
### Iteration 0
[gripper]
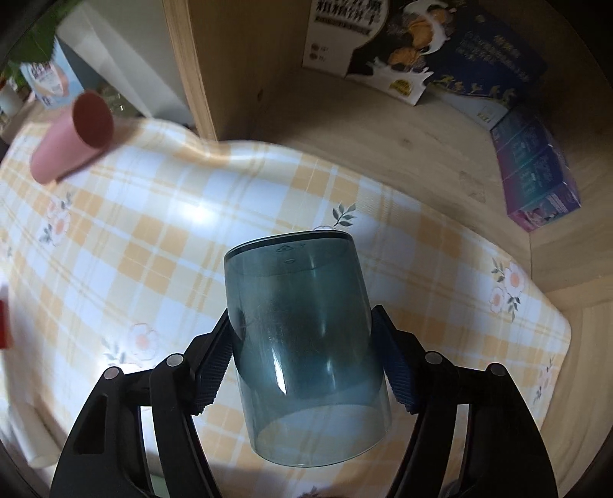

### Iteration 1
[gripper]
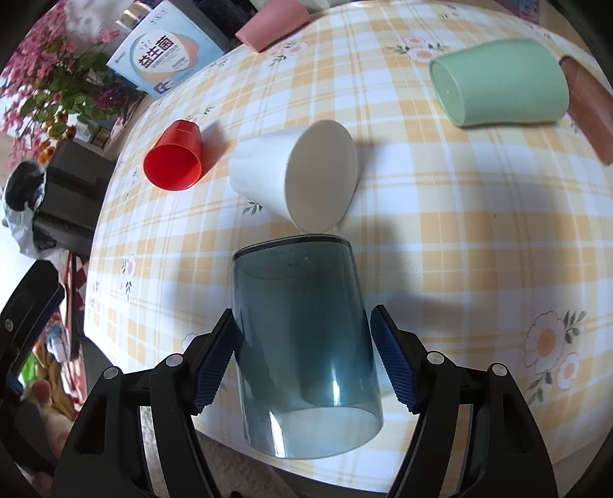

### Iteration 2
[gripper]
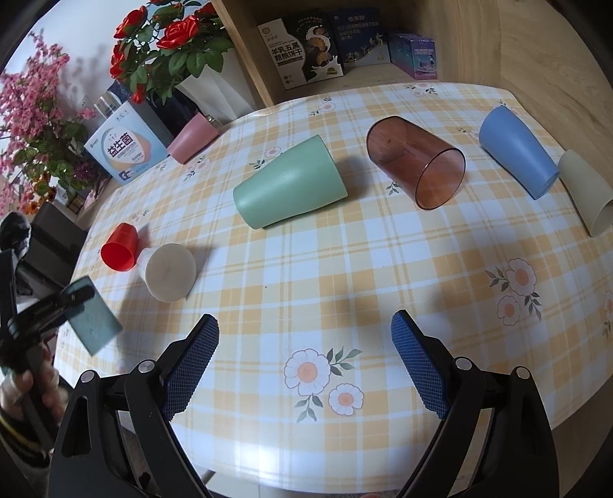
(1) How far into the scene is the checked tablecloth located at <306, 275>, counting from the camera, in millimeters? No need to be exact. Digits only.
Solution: 219
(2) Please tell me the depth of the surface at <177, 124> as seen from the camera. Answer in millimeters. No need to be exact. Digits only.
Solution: 619
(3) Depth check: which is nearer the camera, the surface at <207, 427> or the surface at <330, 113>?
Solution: surface at <207, 427>
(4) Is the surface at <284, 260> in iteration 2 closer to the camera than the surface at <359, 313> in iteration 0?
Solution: No
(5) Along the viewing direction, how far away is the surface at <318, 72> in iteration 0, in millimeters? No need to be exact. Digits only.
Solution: 255
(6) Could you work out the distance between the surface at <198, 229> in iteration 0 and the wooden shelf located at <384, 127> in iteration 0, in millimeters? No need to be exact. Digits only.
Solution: 230
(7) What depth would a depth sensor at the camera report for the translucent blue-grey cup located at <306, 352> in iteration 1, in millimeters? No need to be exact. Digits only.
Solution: 82
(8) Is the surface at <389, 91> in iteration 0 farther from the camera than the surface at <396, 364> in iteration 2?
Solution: Yes
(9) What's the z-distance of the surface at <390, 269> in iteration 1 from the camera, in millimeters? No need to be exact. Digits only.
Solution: 133
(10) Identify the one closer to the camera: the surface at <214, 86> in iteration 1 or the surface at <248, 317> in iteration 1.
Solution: surface at <248, 317> in iteration 1
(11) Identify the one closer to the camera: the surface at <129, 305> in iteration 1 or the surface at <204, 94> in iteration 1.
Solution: surface at <129, 305> in iteration 1
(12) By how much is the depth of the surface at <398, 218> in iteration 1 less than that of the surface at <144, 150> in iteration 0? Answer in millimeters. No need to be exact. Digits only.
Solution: 27
